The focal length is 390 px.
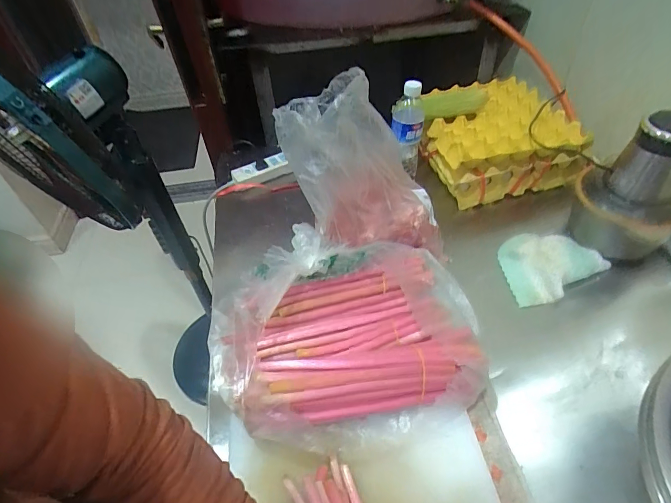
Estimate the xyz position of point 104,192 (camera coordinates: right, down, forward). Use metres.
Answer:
(-0.393, -0.101, 0.672)

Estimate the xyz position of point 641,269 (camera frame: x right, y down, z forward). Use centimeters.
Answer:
(54.9, 3.2, 70.6)

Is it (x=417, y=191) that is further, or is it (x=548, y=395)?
(x=417, y=191)

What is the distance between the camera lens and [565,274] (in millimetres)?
664

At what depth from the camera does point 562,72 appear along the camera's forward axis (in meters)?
0.913

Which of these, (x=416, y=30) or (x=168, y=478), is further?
(x=416, y=30)

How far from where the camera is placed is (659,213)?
629mm

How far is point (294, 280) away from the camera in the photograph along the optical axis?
1.911 feet

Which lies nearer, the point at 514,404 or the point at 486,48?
the point at 514,404

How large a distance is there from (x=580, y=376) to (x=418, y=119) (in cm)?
52.6

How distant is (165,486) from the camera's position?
285 mm

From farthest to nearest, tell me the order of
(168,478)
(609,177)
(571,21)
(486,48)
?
(486,48) → (571,21) → (609,177) → (168,478)

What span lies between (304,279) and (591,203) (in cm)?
51.1

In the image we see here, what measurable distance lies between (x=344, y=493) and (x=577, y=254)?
0.535 metres

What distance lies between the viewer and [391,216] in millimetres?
686

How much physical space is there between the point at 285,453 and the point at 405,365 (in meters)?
0.183

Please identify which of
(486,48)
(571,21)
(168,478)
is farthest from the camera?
(486,48)

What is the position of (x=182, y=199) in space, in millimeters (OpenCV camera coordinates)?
(-974, -334, 2517)

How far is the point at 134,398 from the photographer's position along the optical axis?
0.936ft

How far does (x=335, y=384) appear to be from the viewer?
0.492 m

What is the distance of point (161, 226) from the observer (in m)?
1.095

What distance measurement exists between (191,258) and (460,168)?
840 millimetres

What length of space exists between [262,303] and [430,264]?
10.89 inches
